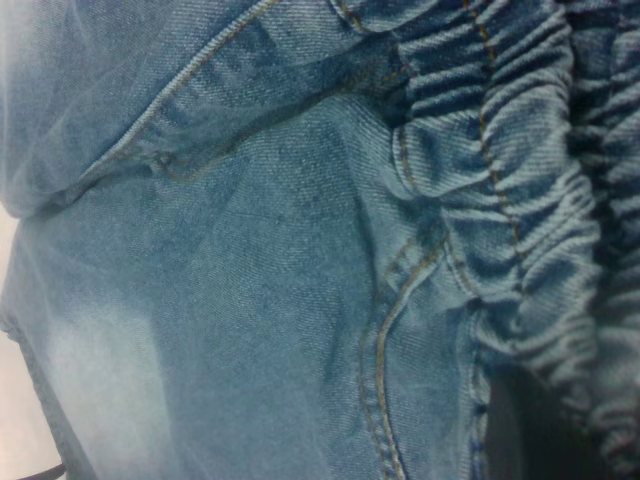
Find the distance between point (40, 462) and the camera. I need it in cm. approximately 57.8cm
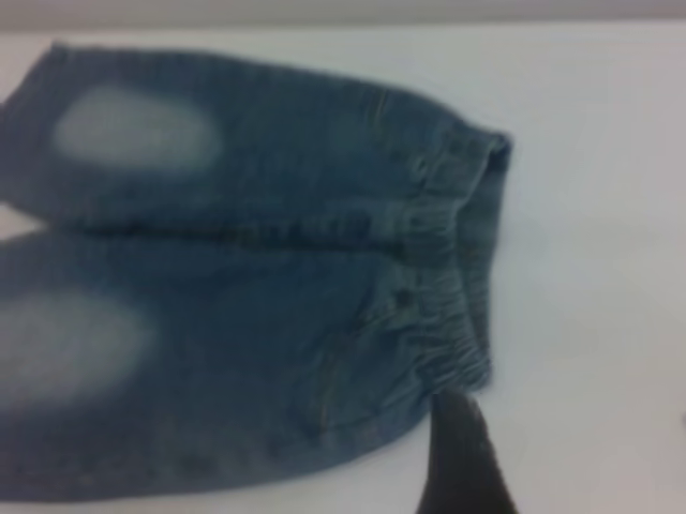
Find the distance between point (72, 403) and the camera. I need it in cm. approximately 48.2cm
